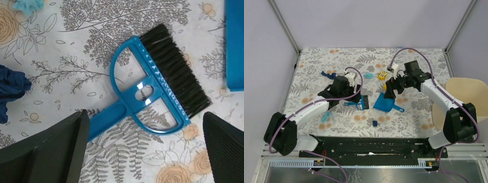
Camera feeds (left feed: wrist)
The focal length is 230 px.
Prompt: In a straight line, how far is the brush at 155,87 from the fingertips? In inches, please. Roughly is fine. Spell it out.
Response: Four inches

